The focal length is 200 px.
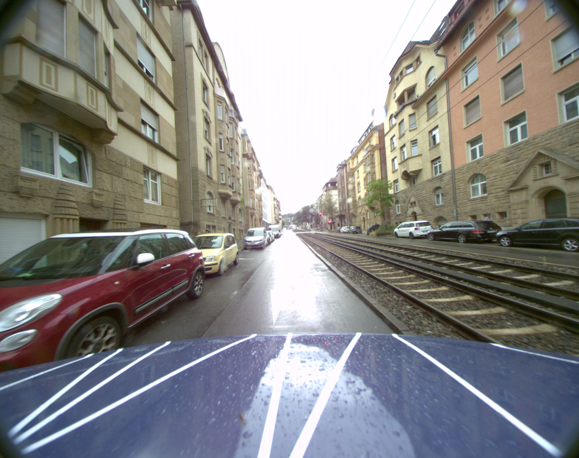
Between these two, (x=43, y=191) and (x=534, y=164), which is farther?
(x=534, y=164)

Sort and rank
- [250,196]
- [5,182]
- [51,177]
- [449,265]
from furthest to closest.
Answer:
1. [250,196]
2. [449,265]
3. [51,177]
4. [5,182]

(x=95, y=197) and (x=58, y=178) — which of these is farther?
(x=95, y=197)

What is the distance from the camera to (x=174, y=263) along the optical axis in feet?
13.2

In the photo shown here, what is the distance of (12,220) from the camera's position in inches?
203

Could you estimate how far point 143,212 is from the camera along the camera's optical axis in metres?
9.52

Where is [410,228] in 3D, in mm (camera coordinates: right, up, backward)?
(11381, 265, -19231)

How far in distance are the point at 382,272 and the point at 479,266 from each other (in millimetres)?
3419

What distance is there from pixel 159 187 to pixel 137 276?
995 centimetres

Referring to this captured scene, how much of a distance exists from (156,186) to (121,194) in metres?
2.63

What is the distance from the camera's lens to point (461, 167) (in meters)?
18.9

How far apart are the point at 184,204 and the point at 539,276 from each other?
1825 cm

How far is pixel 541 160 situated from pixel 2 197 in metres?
24.3

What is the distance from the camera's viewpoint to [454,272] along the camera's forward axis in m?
6.64

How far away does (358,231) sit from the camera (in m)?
37.2

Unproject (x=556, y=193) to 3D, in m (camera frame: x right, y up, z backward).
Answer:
(16.62, 2.36, -12.70)

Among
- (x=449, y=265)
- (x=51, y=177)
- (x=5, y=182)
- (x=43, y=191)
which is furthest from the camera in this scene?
(x=449, y=265)

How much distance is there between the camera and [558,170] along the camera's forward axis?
1204 centimetres

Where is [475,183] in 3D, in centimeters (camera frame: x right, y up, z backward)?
(1658, 433, -1827)

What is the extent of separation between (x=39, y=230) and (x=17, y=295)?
212 inches

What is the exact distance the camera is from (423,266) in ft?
26.2

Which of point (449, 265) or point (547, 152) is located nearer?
point (449, 265)

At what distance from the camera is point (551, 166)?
12.3 meters
